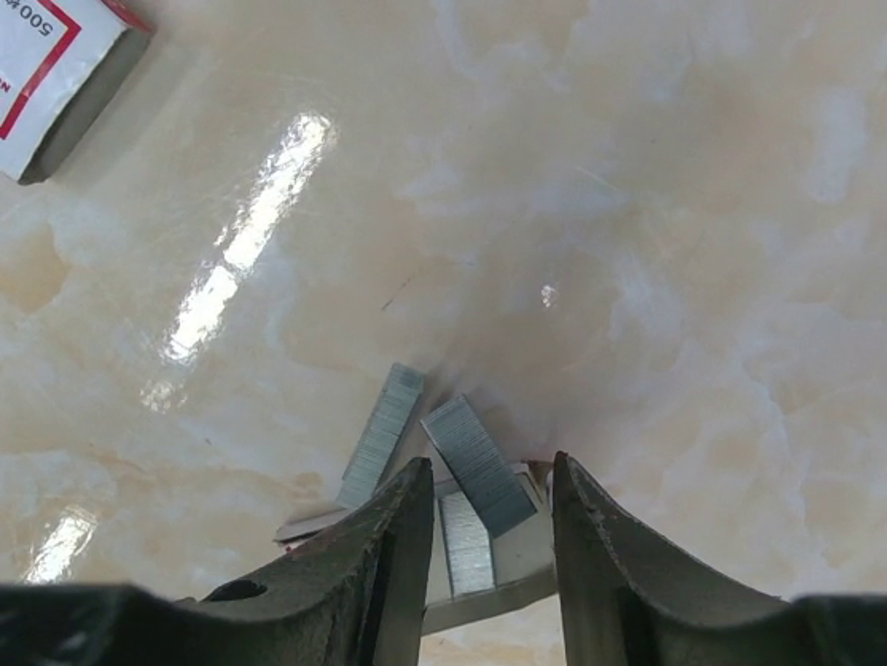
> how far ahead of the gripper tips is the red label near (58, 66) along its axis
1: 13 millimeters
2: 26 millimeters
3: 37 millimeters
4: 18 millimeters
3
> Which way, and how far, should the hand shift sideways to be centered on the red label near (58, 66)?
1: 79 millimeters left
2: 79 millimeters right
1
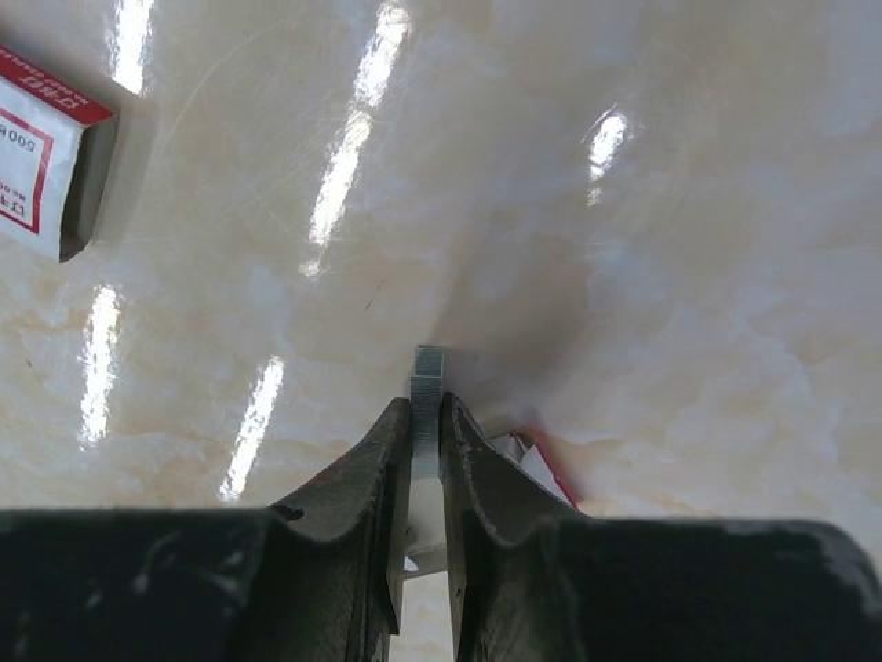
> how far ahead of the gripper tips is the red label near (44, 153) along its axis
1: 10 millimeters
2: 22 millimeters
2
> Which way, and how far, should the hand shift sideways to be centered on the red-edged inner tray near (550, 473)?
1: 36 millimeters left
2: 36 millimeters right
2
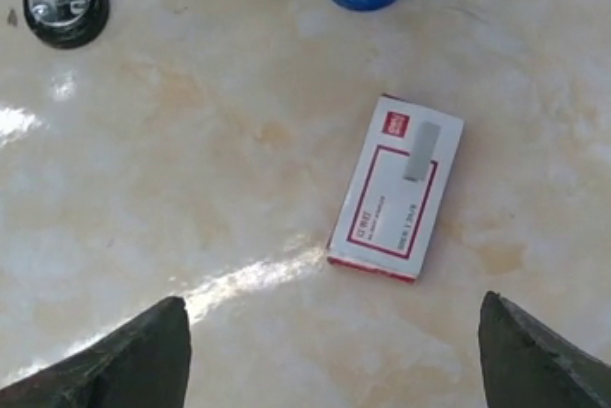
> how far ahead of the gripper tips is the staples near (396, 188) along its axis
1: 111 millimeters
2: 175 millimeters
1
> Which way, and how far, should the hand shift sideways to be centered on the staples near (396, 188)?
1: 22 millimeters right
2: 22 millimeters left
1
